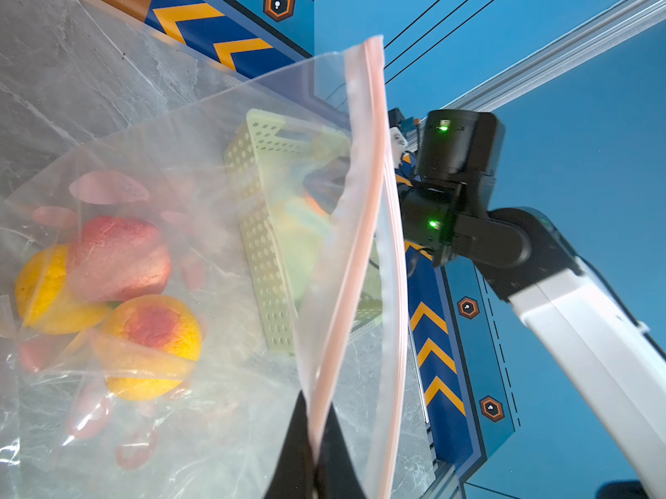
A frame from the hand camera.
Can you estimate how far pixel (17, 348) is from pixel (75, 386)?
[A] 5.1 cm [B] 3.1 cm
A

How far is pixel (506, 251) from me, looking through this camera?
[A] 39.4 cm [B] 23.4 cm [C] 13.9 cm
B

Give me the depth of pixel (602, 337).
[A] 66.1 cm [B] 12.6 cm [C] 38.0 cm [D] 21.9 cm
D

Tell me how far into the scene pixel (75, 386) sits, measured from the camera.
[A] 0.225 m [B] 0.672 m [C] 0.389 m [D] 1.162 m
A

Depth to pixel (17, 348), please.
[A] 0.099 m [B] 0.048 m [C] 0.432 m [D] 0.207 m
D

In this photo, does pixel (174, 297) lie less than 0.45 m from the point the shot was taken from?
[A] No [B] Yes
B

